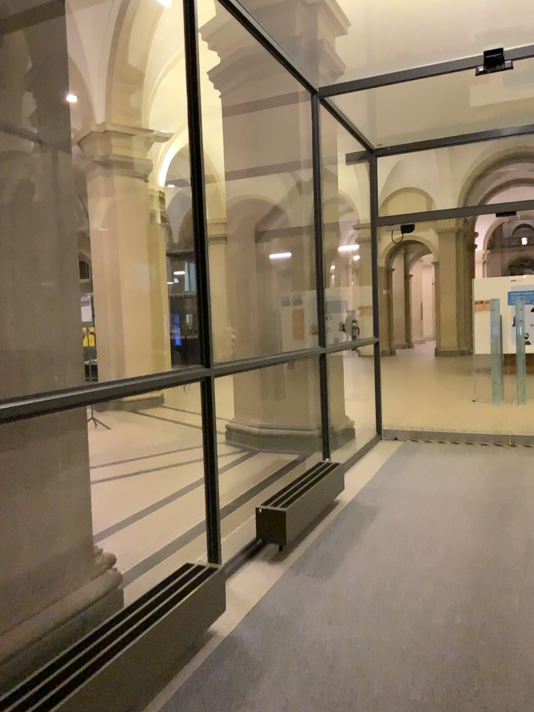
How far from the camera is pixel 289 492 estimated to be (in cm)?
385

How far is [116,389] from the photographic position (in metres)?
2.42

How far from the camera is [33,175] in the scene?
8.34 feet

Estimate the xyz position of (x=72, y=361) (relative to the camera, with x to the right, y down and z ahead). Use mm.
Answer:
(-896, 62, 2748)

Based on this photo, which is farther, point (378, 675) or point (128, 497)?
point (128, 497)

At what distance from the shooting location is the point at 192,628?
2465 millimetres

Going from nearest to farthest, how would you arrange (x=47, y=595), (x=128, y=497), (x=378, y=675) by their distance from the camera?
(x=378, y=675) < (x=47, y=595) < (x=128, y=497)

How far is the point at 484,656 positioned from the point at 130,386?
1815 millimetres

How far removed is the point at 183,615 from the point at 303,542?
4.72 feet

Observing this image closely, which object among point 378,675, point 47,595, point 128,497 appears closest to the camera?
point 378,675

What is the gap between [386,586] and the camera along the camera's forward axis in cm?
303

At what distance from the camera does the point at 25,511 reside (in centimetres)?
245

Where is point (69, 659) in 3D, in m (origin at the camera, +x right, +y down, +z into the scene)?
(-0.66, 1.04, 1.99)

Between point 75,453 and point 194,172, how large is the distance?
1.50 metres

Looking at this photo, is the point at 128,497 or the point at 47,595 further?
the point at 128,497

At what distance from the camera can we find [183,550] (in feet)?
11.8

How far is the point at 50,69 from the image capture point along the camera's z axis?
2.62 metres

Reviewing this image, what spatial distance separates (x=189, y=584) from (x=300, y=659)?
1.80 ft

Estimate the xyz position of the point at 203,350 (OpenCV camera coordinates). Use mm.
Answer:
(-332, 12, 3139)

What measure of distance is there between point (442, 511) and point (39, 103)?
3.47m

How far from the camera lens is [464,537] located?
365 centimetres

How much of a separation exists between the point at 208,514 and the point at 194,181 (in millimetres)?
1685
